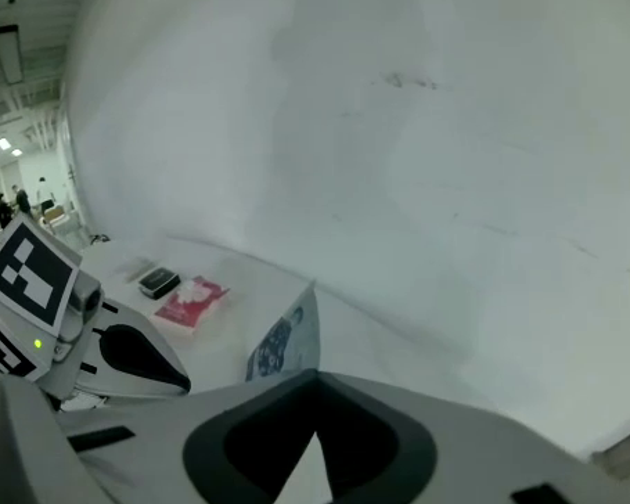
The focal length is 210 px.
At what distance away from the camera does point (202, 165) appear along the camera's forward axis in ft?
1.323

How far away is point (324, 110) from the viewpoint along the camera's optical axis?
0.244 m

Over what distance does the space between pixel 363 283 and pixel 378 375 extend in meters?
0.143

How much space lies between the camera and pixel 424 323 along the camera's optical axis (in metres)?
0.283

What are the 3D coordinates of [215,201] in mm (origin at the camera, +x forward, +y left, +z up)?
(429, 219, 113)

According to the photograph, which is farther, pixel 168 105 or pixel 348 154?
pixel 168 105

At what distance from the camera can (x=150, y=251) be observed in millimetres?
461

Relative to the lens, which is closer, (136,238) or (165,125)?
(165,125)

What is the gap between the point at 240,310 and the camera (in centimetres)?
30.9

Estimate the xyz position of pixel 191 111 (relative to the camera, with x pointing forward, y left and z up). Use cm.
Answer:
(35.4, 25.5, 29.4)

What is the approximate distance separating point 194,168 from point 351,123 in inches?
14.43

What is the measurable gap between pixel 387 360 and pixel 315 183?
26.6 centimetres

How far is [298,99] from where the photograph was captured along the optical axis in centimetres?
25.3

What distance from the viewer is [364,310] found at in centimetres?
32.4

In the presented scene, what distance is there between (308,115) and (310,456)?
393 millimetres

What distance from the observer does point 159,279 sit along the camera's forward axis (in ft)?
1.122

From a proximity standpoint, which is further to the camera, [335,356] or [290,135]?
[290,135]

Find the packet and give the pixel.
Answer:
(284, 339)
